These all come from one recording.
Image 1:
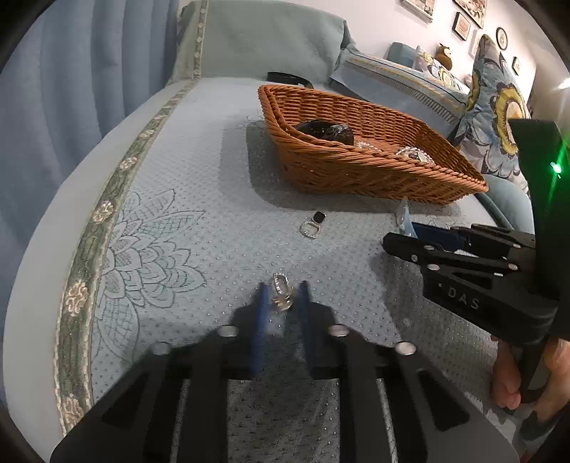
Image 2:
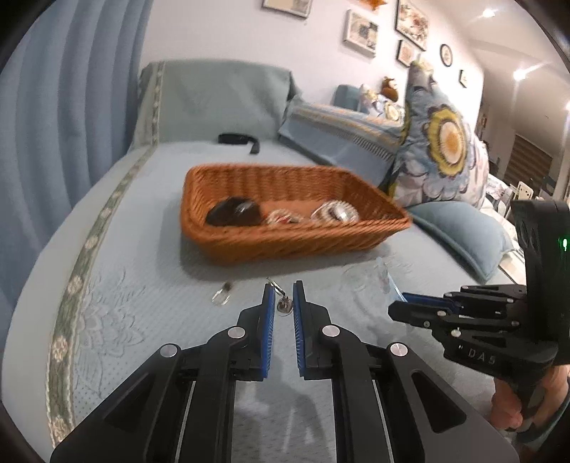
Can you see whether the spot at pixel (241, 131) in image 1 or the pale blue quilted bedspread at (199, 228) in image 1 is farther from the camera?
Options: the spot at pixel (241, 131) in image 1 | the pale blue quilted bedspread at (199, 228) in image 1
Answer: the spot at pixel (241, 131) in image 1
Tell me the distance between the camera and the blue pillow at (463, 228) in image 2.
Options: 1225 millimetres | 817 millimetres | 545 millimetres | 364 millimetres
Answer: 364 millimetres
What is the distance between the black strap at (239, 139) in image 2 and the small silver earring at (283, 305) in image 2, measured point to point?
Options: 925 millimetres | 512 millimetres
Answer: 925 millimetres
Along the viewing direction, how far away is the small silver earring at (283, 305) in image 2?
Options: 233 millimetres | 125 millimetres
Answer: 125 millimetres
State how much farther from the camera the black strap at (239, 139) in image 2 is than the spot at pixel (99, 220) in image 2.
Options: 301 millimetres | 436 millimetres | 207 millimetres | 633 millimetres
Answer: 633 millimetres
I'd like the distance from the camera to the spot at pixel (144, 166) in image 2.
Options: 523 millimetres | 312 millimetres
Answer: 523 millimetres
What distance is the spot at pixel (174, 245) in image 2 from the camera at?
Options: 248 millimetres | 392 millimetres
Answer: 248 millimetres
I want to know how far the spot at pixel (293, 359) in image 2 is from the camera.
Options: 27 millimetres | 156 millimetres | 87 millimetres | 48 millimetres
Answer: 156 millimetres
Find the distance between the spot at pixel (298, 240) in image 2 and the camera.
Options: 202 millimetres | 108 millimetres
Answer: 202 millimetres
